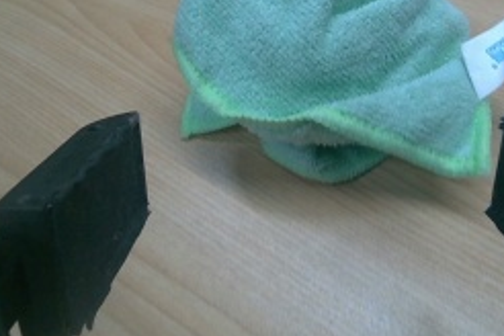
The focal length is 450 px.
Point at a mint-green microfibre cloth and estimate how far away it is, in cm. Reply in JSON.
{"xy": [320, 29], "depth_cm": 15.3}
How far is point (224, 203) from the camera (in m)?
0.178
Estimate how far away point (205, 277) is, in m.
0.160
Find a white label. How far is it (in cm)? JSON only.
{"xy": [492, 52], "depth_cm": 15.9}
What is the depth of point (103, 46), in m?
0.256
